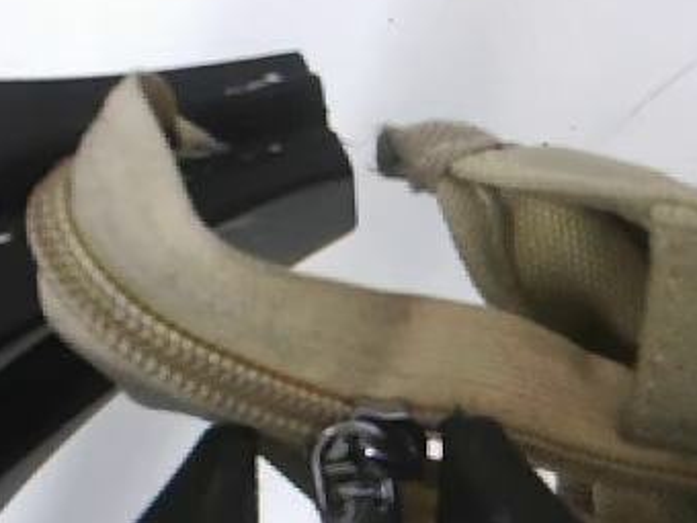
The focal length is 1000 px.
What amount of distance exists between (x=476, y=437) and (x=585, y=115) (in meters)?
0.237

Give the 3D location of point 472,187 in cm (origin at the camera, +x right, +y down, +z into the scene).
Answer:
(1.7, -1.0, 13.6)

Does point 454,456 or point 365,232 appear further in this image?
point 365,232

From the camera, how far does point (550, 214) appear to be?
135mm

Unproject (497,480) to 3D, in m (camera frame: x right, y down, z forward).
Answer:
(0.015, 0.022, 0.099)

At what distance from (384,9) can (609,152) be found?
0.103 metres

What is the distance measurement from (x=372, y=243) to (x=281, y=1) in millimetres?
105

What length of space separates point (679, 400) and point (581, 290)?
2.2 cm

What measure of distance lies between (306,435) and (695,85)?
9.37 inches

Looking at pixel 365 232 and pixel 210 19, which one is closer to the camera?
pixel 365 232

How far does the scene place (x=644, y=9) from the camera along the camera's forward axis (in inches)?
12.67

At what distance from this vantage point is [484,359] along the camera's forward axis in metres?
0.122

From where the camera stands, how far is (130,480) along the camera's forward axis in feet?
1.322

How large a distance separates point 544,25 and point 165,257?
254 mm

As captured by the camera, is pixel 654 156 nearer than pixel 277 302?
No

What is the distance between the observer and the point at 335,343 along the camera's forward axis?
0.117 meters

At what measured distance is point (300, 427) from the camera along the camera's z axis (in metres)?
0.114

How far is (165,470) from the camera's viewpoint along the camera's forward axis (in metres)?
0.396

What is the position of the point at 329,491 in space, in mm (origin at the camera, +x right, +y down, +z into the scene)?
(-2, 26, 112)

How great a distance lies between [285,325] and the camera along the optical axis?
0.115 m

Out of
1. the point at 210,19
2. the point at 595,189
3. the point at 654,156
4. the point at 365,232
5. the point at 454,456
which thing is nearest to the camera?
the point at 454,456

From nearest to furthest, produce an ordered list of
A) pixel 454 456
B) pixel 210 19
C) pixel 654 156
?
1. pixel 454 456
2. pixel 654 156
3. pixel 210 19

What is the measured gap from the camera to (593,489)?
0.415ft
